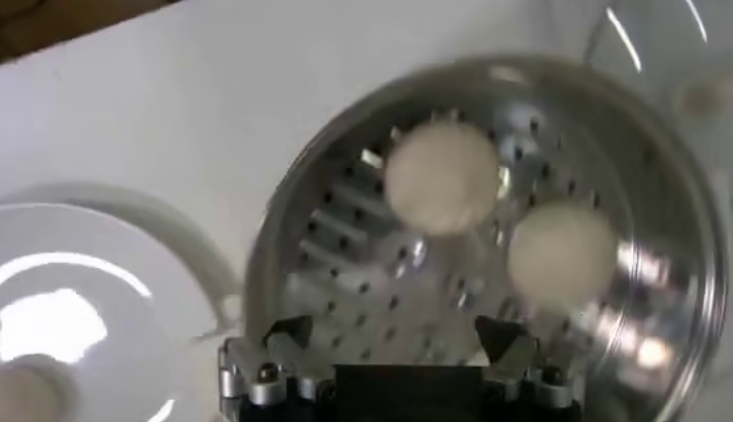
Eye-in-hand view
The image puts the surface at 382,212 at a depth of 0.306 meters.
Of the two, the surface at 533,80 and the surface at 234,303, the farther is the surface at 234,303.
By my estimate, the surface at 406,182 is 0.274 meters from the camera.
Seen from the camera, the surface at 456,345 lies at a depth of 0.323 meters.
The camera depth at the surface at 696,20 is 0.453 meters.
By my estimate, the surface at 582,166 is 0.315 meters from the camera.
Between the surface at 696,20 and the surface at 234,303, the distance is 0.574 meters.
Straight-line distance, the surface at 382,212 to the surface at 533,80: 0.129 meters.
